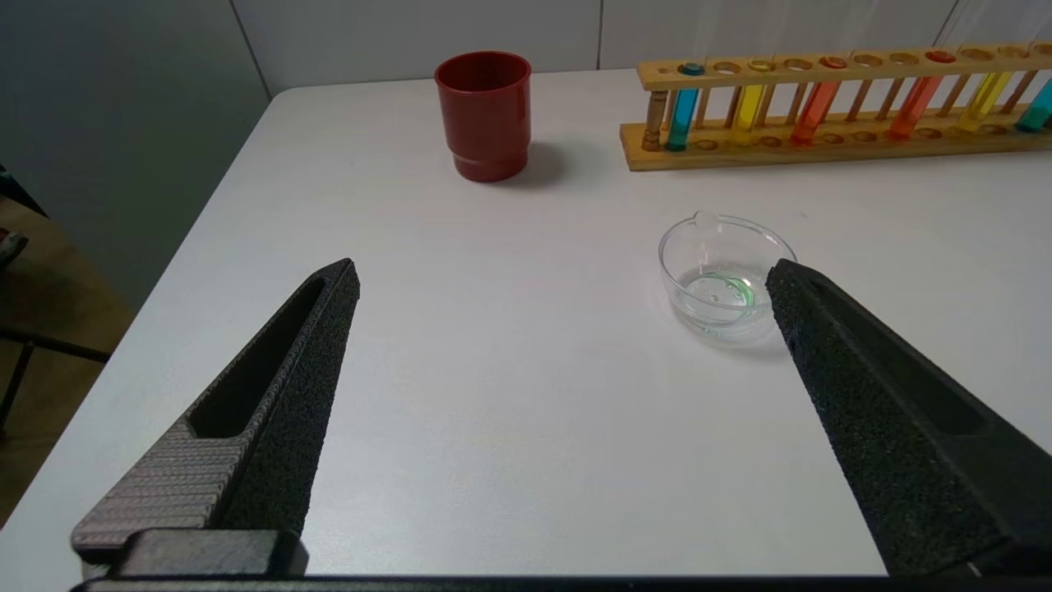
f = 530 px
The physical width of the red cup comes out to 2.9 inches.
